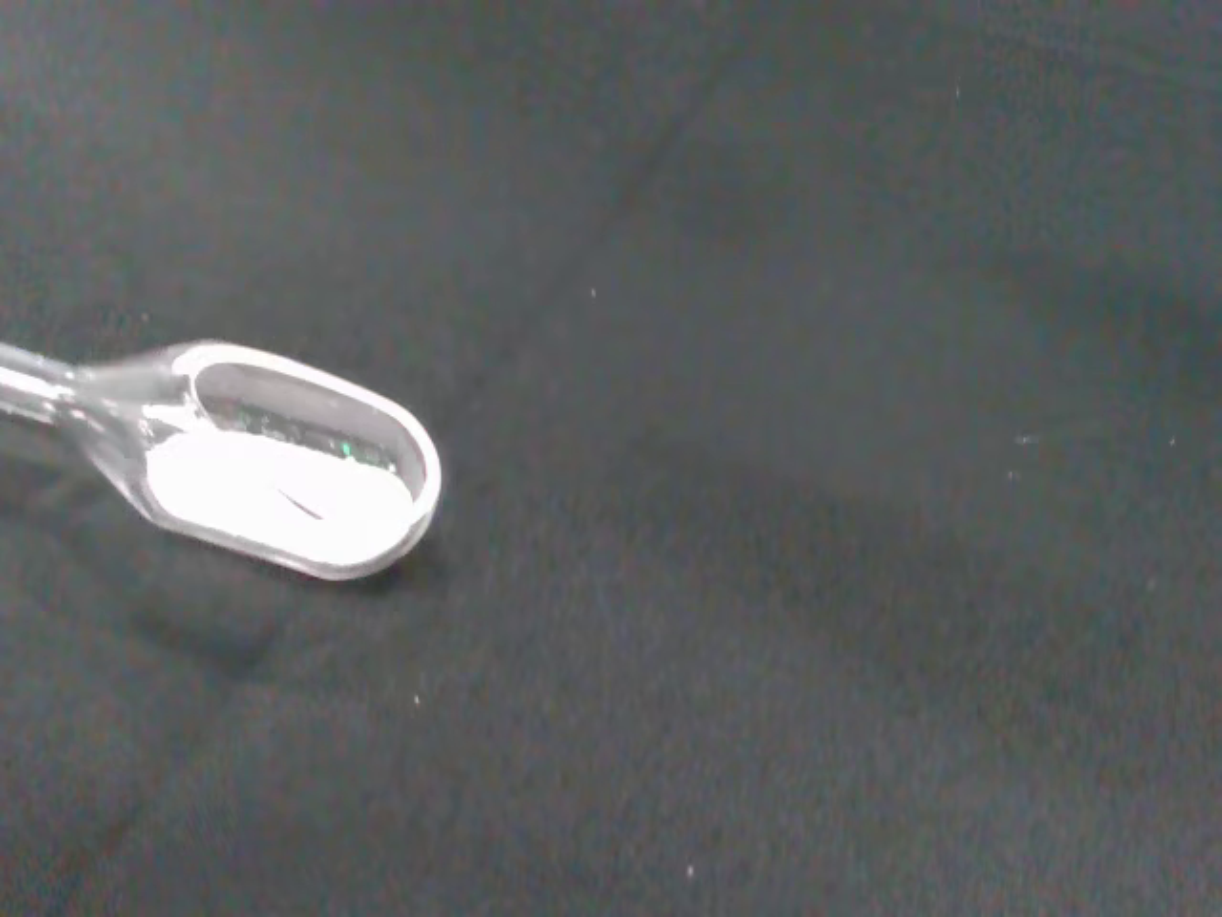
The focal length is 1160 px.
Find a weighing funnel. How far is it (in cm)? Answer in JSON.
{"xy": [287, 478], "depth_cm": 21.4}
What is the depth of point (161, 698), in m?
0.195
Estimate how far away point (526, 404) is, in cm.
26.0
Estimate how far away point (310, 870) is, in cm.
17.6
